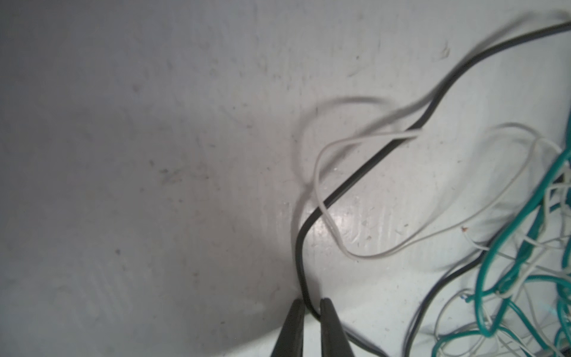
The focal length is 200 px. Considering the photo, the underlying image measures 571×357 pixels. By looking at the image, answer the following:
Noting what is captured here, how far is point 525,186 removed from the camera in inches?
4.86

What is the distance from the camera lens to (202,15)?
5.4 cm

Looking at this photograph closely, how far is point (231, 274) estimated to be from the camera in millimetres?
78

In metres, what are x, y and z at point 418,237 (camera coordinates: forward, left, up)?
(0.108, -0.059, -0.021)

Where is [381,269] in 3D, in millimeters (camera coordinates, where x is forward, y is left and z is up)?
(106, -39, -37)

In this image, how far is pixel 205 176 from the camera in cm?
6.6

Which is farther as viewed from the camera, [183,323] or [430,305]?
[430,305]

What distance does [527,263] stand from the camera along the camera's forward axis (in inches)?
5.60

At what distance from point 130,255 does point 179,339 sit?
0.038 metres

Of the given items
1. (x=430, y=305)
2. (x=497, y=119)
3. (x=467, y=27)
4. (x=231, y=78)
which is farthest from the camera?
(x=430, y=305)

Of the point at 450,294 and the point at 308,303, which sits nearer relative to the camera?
the point at 308,303

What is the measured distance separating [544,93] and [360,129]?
0.115m

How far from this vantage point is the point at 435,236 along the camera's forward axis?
113 millimetres

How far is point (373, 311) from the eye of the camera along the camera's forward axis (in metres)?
0.115

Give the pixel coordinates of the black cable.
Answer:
(364,169)

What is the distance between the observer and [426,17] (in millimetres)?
75

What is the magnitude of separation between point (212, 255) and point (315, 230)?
0.041 metres

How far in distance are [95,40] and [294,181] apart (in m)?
0.063
